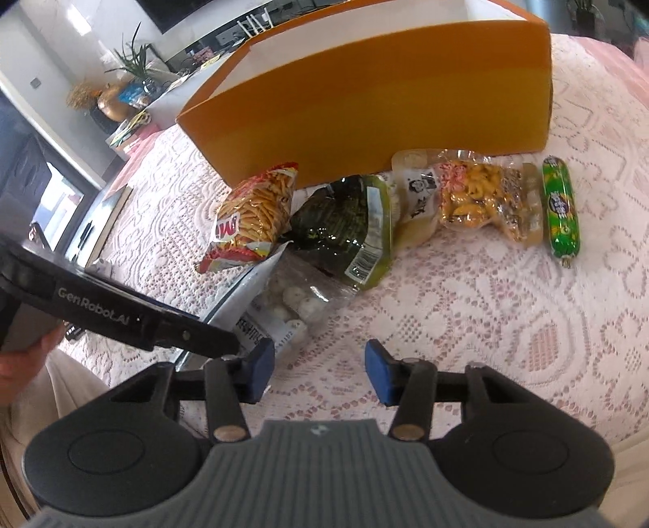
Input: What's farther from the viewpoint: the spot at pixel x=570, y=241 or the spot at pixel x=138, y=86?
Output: spot at pixel x=138, y=86
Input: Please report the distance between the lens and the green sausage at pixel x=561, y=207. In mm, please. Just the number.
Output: 143
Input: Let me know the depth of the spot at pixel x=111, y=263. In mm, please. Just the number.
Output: 372
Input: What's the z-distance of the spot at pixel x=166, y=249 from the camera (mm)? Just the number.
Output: 321
